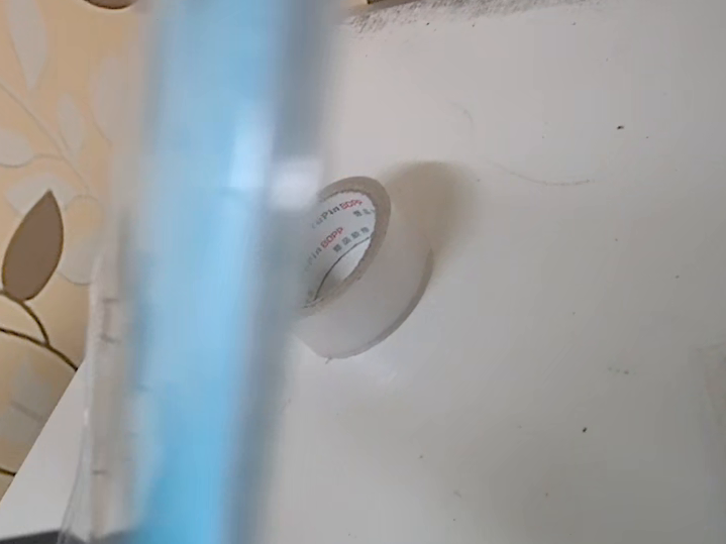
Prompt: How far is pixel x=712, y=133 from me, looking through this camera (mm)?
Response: 375 mm

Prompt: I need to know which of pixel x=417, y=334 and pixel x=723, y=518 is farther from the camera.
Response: pixel x=417, y=334

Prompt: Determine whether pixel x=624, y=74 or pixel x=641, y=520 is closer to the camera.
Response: pixel x=641, y=520

